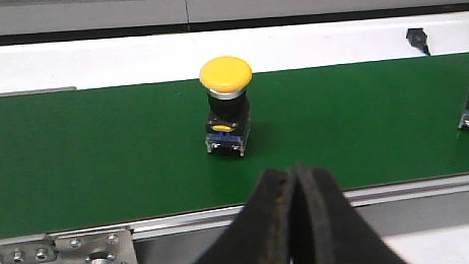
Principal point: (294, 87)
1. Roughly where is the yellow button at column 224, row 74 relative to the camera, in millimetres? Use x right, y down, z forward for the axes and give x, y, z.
(-49, -9, 353)
